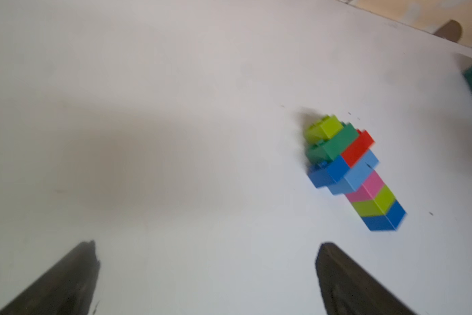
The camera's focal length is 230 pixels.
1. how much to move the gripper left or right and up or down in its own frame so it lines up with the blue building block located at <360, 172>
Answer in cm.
Right 18.1 centimeters, down 7.9 centimeters.
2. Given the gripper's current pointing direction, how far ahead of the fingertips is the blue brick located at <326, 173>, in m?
0.146 meters.
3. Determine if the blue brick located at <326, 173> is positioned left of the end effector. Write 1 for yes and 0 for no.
0
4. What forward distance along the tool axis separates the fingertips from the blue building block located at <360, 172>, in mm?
152 millimeters.
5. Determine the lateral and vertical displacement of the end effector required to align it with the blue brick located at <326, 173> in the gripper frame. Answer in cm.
Right 13.8 centimeters, down 7.6 centimeters.
